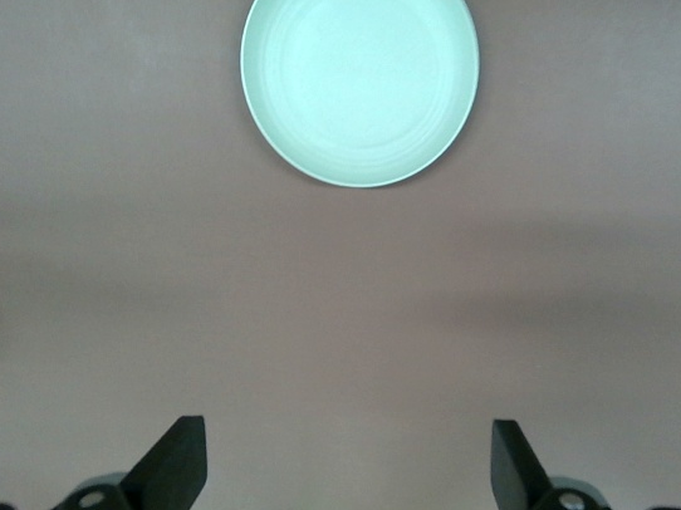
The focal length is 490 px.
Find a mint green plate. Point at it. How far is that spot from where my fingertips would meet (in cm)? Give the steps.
Where the fingertips would meet: pixel (353, 430), depth ≈ 16.4 cm
Mint green plate: pixel (361, 57), depth ≈ 47.9 cm
Forward = object depth - fingertip depth = 47.9 - 16.4 = 31.5 cm
Right of the fingertips ≈ -1.3 cm
Down from the fingertips ≈ -25.3 cm
Straight-line distance = sqrt(forward^2 + right^2 + down^2) = sqrt(31.5^2 + (-1.3)^2 + (-25.3)^2) = 40.4 cm
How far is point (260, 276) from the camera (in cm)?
54.0
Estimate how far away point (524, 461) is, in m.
0.121
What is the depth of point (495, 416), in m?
0.584
